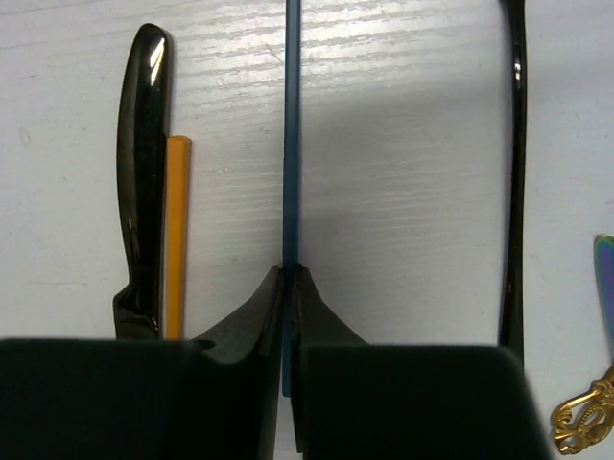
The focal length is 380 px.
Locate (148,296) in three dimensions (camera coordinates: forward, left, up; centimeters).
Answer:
(15.3, 6.5, -2.5)

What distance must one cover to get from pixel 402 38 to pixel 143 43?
8.4cm

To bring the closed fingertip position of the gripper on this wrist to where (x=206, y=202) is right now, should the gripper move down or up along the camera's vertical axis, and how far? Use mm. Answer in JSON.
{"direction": "up", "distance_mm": 29}

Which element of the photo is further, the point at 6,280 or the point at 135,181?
the point at 6,280

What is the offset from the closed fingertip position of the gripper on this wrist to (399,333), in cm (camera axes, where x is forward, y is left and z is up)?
(0.6, -4.5, -2.4)

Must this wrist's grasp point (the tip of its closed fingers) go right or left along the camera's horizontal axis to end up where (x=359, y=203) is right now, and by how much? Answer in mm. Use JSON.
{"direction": "right", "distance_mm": 25}

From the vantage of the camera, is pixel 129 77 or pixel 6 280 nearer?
pixel 129 77

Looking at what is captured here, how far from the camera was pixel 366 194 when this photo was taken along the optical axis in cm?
13.7

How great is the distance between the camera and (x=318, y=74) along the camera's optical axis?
125 millimetres

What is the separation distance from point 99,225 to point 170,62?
69mm

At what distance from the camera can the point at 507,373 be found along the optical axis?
32 millimetres

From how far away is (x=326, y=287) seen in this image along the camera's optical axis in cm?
15.0

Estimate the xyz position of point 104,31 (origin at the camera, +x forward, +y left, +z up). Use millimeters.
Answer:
(124, 68, 68)

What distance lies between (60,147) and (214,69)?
0.07m

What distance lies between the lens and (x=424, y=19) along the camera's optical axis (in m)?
0.12

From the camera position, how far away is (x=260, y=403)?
6.2 centimetres

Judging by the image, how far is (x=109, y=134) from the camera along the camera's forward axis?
0.444 ft

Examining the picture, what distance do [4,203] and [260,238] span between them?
10.2 centimetres

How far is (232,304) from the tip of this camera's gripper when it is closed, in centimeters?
2.8

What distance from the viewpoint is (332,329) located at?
86mm

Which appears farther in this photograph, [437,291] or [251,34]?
[437,291]

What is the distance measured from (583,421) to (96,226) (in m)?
0.22

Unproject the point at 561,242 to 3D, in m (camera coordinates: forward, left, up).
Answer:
(0.139, -0.095, -0.003)

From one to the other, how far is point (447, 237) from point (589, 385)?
95mm

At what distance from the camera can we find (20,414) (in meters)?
0.03
